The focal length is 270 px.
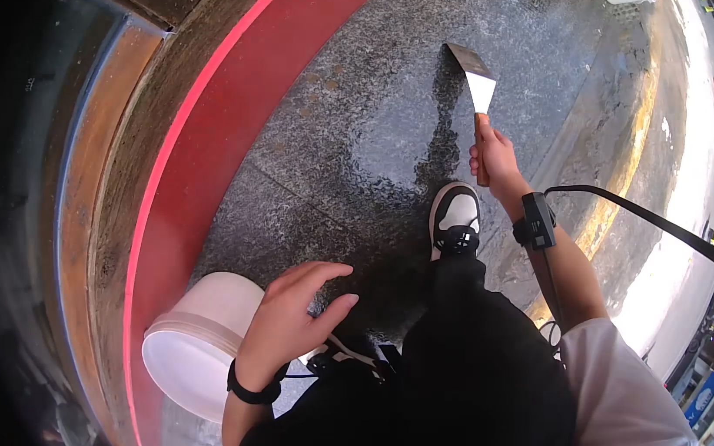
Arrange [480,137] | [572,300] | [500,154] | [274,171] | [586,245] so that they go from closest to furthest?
[572,300]
[500,154]
[480,137]
[274,171]
[586,245]

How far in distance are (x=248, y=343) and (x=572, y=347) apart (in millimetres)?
312

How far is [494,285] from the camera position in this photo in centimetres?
73.1

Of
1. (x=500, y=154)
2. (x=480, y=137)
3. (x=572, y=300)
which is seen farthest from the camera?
(x=480, y=137)

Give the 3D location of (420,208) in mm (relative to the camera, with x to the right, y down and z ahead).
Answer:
(121, -28, 497)

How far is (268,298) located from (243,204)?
276 millimetres

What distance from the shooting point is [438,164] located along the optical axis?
0.476 metres

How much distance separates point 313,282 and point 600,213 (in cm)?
103.3

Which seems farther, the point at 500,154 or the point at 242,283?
the point at 242,283

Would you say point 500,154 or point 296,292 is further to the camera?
point 500,154

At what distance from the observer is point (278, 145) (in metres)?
0.440

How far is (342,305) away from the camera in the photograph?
255 millimetres

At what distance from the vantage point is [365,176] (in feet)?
1.546

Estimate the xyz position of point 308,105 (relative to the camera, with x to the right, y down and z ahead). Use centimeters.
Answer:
(-8.9, -20.3, 42.6)

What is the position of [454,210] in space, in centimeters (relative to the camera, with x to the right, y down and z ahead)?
(17.0, -2.1, 44.3)

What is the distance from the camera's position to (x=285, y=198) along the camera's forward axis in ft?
1.532

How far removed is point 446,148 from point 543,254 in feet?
0.920

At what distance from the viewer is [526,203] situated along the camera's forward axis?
272 millimetres

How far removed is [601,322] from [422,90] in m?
0.455

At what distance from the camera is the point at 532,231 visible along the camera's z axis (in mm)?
271

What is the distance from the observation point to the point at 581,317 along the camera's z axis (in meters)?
0.207

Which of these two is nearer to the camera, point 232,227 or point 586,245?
point 232,227

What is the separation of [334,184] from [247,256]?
0.223m
